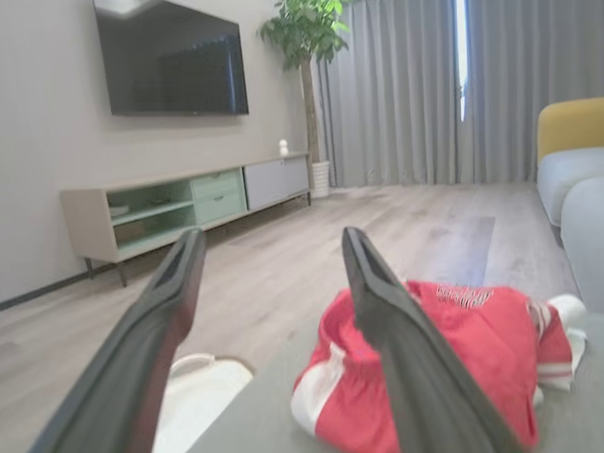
Query: If you listed the objects in the order a Hebrew reader scans a line, which comes first, the tall leafy green potted plant or the black wall-mounted television?
Result: The tall leafy green potted plant
Query: Facing the lens head-on, would the black wall-mounted television be off to your left or right?
Result: Right
